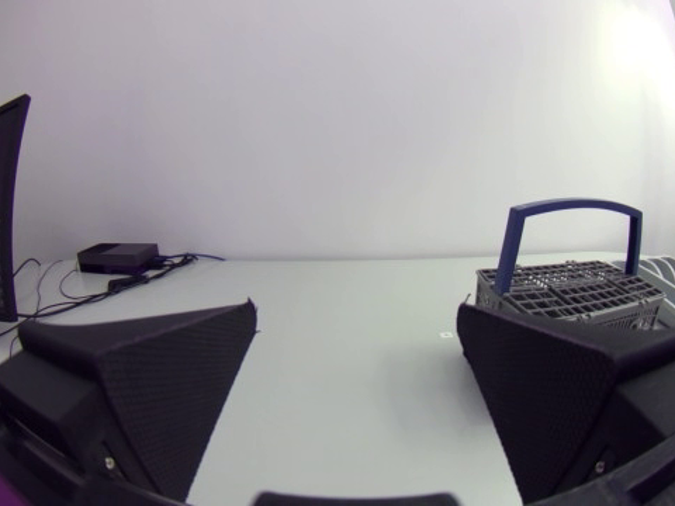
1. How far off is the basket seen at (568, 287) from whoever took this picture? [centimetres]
28.5 centimetres
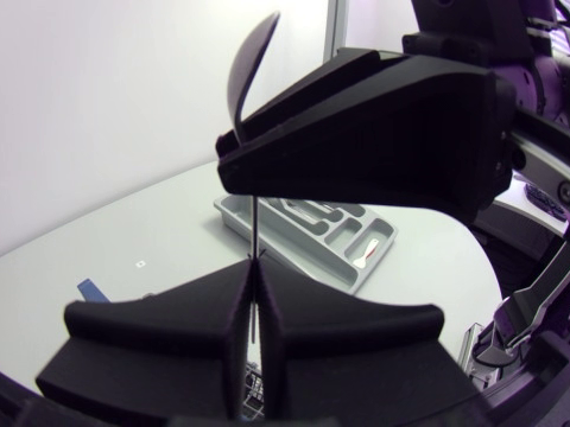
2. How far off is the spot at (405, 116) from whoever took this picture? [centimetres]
7.1 centimetres
